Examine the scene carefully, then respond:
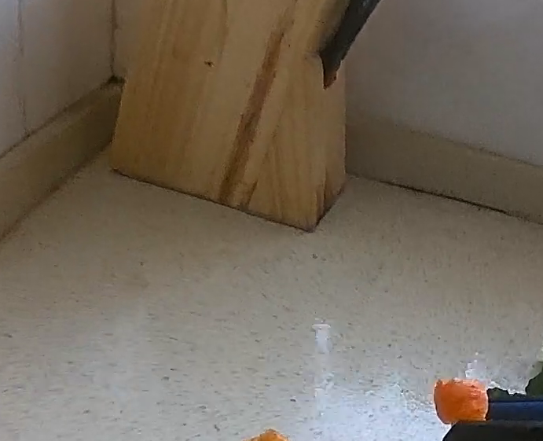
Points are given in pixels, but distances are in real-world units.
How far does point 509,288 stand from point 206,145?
8.40 inches

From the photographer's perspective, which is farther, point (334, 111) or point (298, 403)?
point (334, 111)

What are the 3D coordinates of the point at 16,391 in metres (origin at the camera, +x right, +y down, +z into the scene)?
(-0.115, 0.073, 0.237)

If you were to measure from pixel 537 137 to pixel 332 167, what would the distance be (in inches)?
6.54

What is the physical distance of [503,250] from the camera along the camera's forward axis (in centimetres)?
38.7

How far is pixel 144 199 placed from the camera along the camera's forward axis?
0.386 metres

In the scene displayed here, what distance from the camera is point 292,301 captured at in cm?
31.4

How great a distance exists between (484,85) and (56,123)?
30.7cm

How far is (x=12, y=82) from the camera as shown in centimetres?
33.7

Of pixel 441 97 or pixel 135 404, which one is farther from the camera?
pixel 441 97

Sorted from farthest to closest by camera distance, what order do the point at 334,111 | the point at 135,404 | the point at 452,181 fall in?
the point at 452,181 → the point at 334,111 → the point at 135,404

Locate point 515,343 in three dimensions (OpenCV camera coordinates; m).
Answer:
(0.138, 0.065, 0.304)

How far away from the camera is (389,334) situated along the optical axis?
30.0 centimetres

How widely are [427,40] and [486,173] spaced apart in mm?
110

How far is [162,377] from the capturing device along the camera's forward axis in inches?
10.06

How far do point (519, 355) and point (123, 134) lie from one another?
289mm

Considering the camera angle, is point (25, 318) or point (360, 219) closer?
point (25, 318)

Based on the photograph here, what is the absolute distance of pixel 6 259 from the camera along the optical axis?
0.316m

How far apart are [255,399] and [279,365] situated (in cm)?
2.5

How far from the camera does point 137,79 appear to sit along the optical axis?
0.372m

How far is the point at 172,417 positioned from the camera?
23.7cm

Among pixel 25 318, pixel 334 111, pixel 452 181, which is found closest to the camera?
pixel 25 318

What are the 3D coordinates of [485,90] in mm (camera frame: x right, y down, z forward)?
(157, -101, 411)
